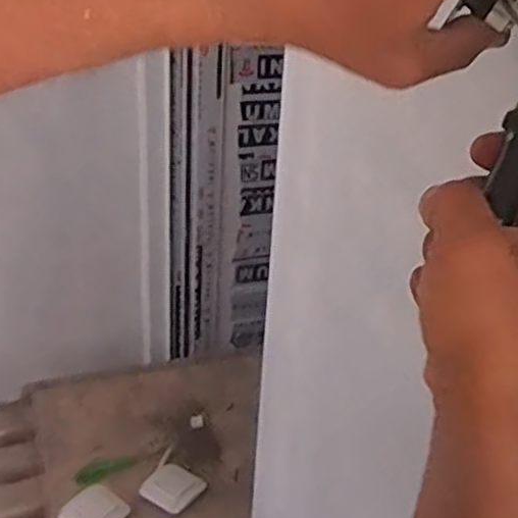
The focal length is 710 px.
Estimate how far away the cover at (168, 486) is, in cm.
111.8
